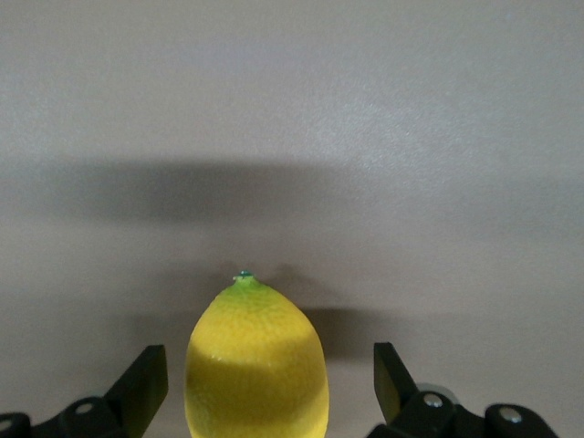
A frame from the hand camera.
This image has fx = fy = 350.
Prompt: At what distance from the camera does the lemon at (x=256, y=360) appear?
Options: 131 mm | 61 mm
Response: 131 mm

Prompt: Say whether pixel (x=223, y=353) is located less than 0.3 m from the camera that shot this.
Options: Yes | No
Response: Yes

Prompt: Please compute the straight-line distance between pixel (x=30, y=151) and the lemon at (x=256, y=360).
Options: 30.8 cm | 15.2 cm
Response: 15.2 cm

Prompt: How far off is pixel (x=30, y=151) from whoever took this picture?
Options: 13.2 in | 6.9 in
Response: 6.9 in

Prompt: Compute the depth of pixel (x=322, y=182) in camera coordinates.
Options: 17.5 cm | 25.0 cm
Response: 17.5 cm

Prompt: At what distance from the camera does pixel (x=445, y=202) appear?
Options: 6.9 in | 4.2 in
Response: 6.9 in

